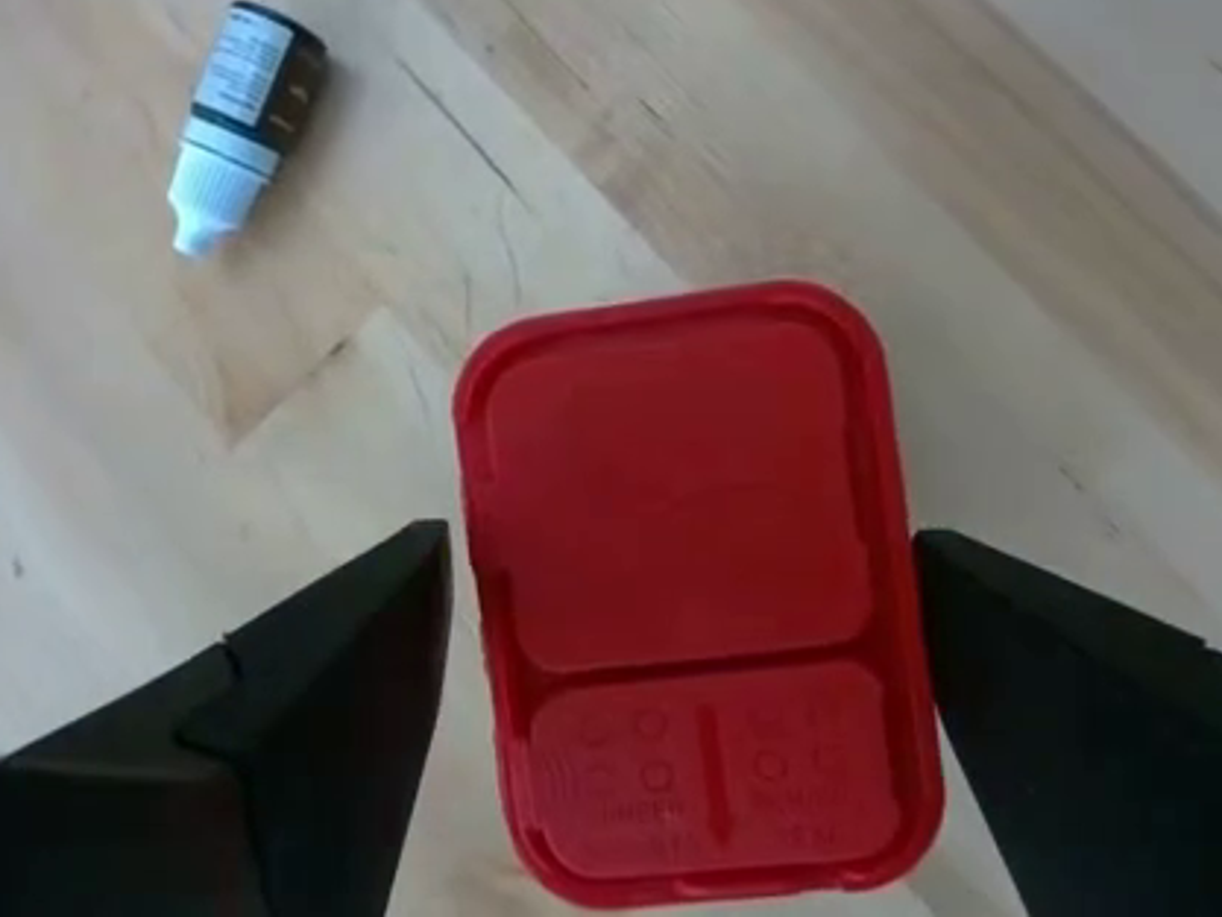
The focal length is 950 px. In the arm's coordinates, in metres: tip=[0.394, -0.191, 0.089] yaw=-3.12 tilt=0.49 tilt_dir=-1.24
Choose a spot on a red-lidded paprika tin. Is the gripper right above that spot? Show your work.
Red-lidded paprika tin: pixel (695, 593)
Spot straight below the gripper: (685, 564)
Offset right in the picture ≈ 0.001 m
Offset up in the picture ≈ -0.002 m
Picture right, in the arm's axes = (cos(yaw), sin(yaw)) = (cos(-3.12), sin(-3.12)) = (-1.000, -0.022)
Picture up, in the arm's axes = (-sin(yaw), cos(yaw)) = (0.022, -1.000)
Move = offset right * picture right + offset up * picture up = 0.001 * (-1.000, -0.022) + (-0.002) * (0.022, -1.000) = (-0.001, 0.002) m
Target = tip + move = (0.394, -0.191) + (-0.001, 0.002) = (0.393, -0.189) m
Distance to move = sqrt((-0.001)^2 + 0.002^2) = 0.002 m
Lined up (within 0.02 m)? 0.002 < 0.02, so yes
